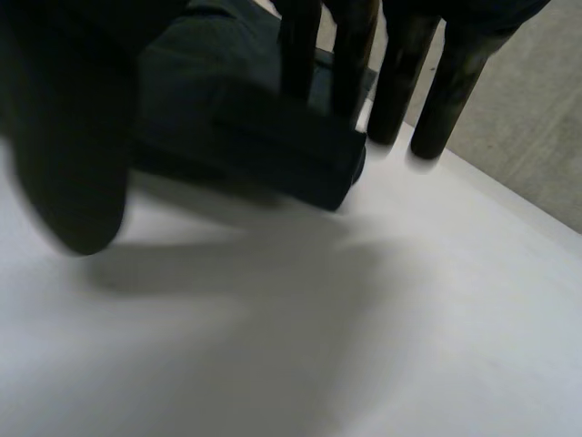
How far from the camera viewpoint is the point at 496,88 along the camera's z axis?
1.816 feet

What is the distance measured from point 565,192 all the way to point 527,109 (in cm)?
13.2

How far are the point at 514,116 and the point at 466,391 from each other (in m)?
0.467

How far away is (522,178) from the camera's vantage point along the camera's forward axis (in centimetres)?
53.5

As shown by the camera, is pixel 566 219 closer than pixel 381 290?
No

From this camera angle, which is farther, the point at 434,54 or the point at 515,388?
the point at 434,54

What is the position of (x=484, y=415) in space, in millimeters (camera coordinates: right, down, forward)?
(121, 124, 219)

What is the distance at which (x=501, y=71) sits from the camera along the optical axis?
0.548 m

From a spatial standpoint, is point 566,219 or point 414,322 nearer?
point 414,322

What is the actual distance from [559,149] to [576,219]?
100 mm

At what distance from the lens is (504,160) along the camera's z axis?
1.810 feet

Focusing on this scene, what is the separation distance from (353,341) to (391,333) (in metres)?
0.032

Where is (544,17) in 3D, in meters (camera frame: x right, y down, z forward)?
(0.365, -0.281, 0.506)

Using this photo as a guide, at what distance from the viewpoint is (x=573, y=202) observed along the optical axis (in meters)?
0.491

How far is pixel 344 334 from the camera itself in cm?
23.3

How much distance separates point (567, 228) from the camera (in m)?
0.488

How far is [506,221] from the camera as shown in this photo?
41.3 centimetres

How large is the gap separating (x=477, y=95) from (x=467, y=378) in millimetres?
490

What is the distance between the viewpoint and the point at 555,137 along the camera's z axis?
50.3cm

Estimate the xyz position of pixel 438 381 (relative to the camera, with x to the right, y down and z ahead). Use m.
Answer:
(0.096, 0.106, 0.227)

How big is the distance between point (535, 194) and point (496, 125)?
0.122 meters
